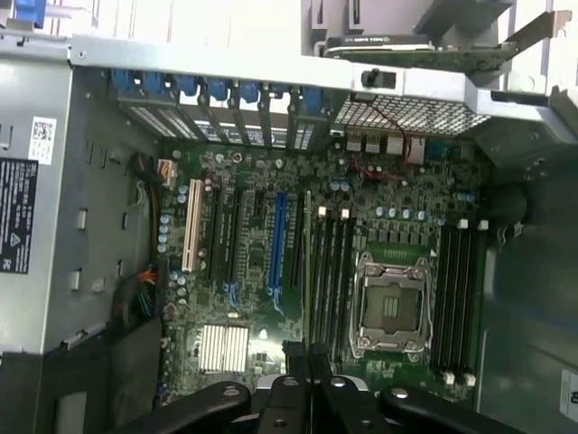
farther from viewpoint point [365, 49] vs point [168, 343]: point [168, 343]
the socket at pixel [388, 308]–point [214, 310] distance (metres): 0.169
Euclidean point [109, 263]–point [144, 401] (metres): 0.120
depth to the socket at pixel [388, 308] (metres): 0.344
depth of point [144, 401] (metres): 0.290
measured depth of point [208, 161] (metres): 0.347
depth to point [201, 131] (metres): 0.309
